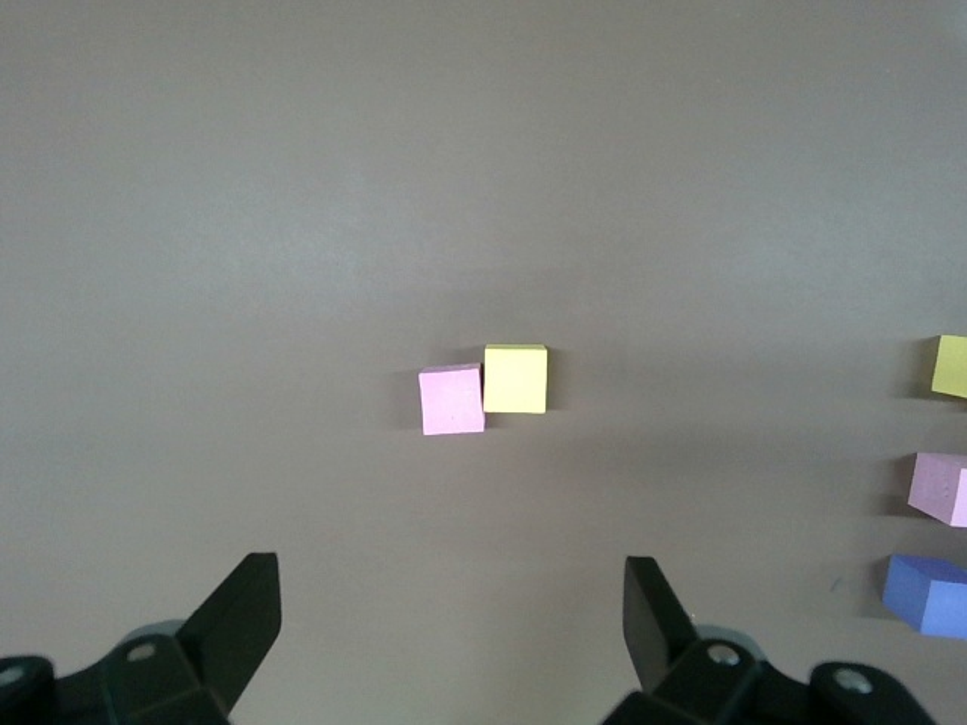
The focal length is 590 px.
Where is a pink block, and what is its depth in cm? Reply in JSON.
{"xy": [451, 399], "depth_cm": 57.3}
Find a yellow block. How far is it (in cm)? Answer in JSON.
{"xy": [515, 369], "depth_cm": 56.8}
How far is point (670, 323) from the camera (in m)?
0.620
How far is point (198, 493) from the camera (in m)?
0.648
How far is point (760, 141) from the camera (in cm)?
59.6
